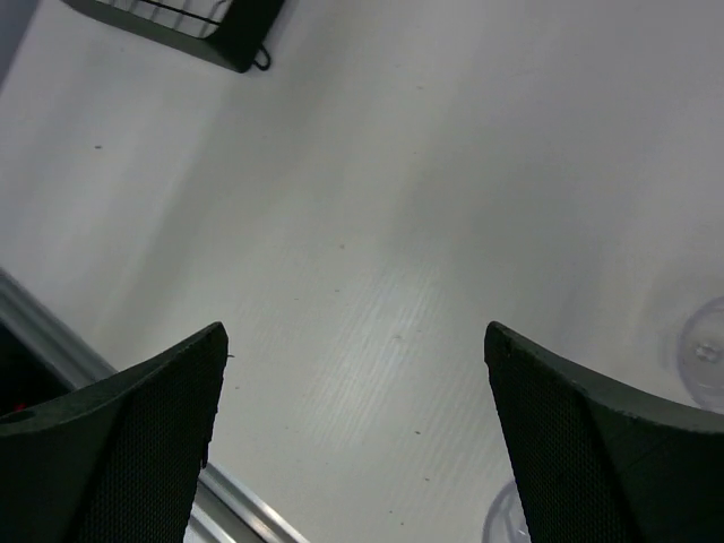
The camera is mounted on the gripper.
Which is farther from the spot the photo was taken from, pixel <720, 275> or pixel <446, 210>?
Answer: pixel <446, 210>
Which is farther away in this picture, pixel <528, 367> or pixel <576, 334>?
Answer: pixel <576, 334>
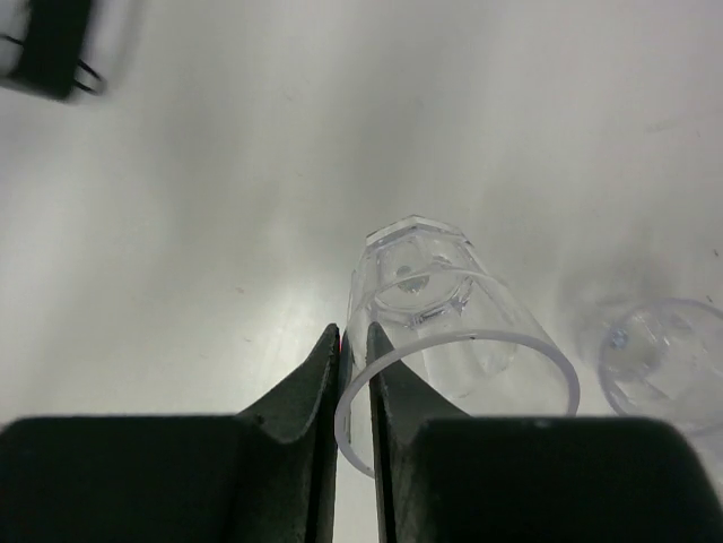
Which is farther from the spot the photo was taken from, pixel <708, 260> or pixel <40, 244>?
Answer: pixel <40, 244>
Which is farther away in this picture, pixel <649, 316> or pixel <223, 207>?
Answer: pixel <223, 207>
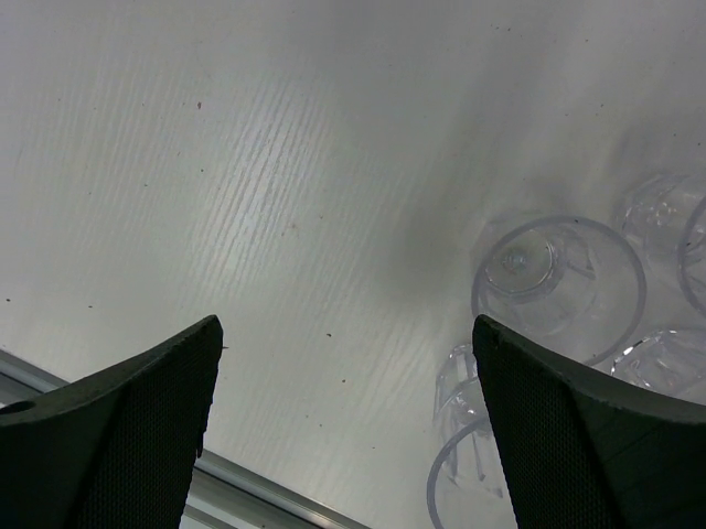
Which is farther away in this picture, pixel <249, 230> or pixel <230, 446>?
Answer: pixel <230, 446>
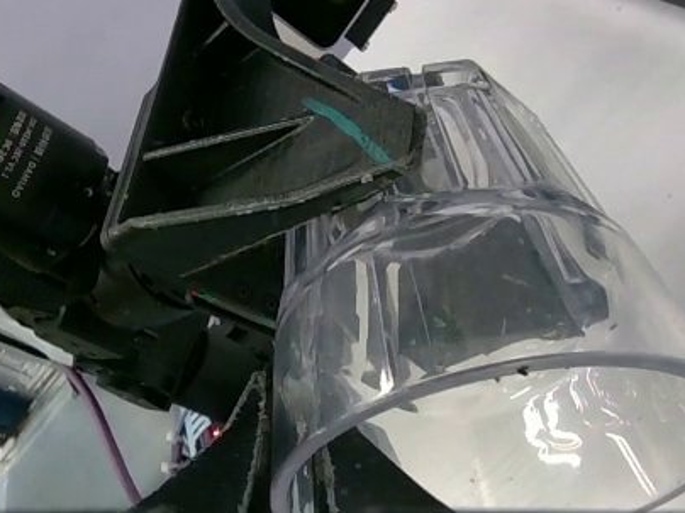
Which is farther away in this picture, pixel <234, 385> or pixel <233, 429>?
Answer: pixel <234, 385>
